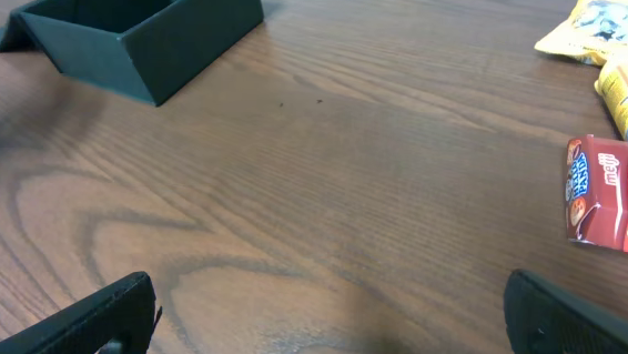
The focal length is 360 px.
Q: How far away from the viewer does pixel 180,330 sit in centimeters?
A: 22.7 centimeters
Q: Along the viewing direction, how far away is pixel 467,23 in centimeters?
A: 40.9 centimeters
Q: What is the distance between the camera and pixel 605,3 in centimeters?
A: 34.3 centimeters
